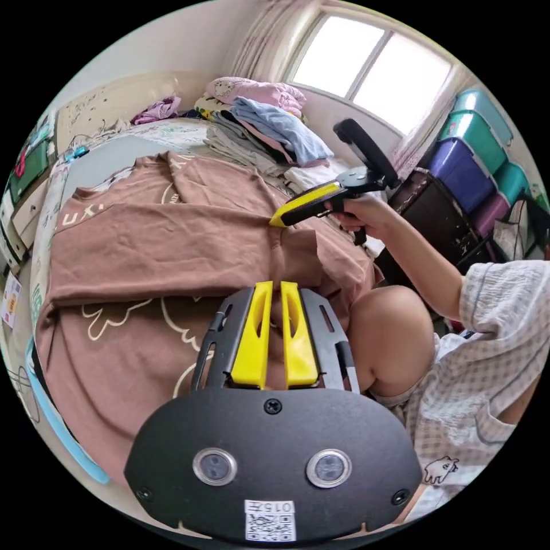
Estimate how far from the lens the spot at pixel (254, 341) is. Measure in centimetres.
8 centimetres or so.

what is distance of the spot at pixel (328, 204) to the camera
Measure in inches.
I'd estimate 8 inches.

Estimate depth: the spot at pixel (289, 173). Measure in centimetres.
Close to 47 centimetres.

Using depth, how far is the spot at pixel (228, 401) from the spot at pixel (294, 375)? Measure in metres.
Approximately 0.03 metres.

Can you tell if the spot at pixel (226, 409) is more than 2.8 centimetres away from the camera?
yes

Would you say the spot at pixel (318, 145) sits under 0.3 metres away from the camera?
no

